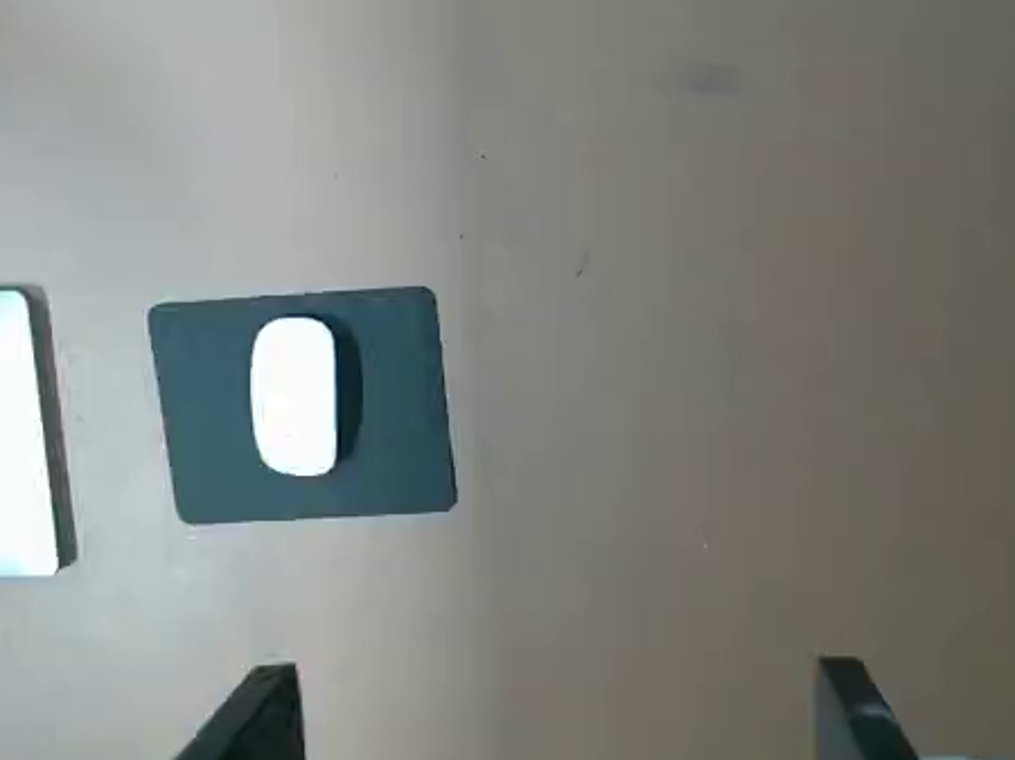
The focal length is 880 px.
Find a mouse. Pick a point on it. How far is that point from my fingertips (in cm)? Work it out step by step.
Where the fingertips would meet: pixel (566, 668), depth ≈ 15.6 cm
Mouse: pixel (296, 398), depth ≈ 60.8 cm
Forward = object depth − fingertip depth = 60.8 − 15.6 = 45.2 cm
Right of the fingertips ≈ -21.3 cm
Down from the fingertips ≈ -3.0 cm
Distance = √(forward² + right² + down²) = √(45.2² + (-21.3)² + (-3.0)²) = 50.1 cm
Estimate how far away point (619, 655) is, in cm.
64.9
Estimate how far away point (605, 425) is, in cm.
62.1
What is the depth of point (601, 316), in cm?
60.9
